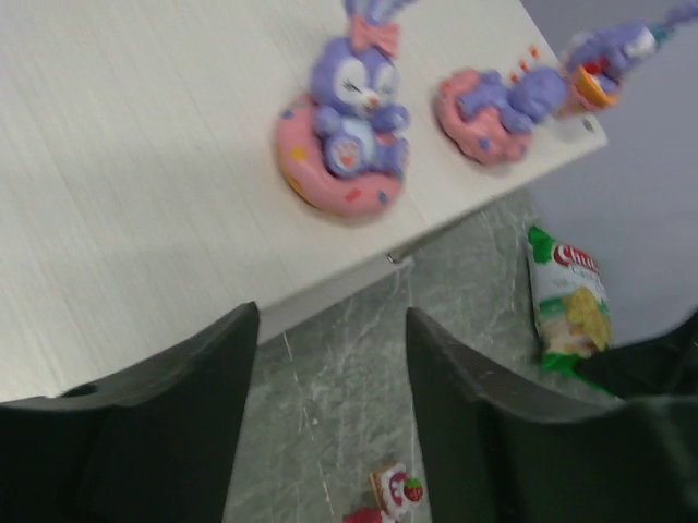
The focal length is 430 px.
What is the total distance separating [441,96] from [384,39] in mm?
86

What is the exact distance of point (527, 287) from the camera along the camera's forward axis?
2.544 ft

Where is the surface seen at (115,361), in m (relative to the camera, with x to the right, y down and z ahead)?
(-0.071, 0.030, 0.129)

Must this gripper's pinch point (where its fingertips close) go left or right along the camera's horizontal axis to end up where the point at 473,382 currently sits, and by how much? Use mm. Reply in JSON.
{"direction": "right", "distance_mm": 30}

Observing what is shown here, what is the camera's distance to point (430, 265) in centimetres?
68.4

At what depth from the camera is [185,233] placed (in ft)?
0.51

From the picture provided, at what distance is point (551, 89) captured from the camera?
0.22m

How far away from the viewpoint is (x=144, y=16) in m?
0.18

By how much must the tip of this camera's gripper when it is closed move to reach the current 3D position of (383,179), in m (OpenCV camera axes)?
(0.021, -0.054, 0.033)

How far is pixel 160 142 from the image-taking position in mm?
163

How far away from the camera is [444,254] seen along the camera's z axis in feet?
2.32

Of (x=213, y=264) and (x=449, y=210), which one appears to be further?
(x=449, y=210)

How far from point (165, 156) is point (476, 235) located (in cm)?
66.9

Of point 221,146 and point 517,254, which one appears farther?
point 517,254

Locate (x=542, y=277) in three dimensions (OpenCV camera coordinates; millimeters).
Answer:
(338, 23, 737)

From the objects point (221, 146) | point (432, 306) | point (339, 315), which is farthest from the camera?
point (432, 306)

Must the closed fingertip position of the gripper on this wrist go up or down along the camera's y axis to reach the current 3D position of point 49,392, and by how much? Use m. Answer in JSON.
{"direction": "down", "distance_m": 0.019}

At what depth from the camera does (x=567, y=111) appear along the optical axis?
0.29 m

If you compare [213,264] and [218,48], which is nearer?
[213,264]

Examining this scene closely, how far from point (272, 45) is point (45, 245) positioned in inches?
5.50

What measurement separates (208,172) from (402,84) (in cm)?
13.5

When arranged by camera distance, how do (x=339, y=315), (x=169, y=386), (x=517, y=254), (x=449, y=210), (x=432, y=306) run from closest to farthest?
(x=169, y=386), (x=449, y=210), (x=339, y=315), (x=432, y=306), (x=517, y=254)

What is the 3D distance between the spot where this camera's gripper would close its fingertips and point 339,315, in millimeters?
427

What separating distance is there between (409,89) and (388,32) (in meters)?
0.09

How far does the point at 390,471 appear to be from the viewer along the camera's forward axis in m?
0.49

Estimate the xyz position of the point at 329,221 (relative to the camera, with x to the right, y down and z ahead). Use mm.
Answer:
(-8, -19, 186)

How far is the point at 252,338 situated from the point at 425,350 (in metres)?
0.06
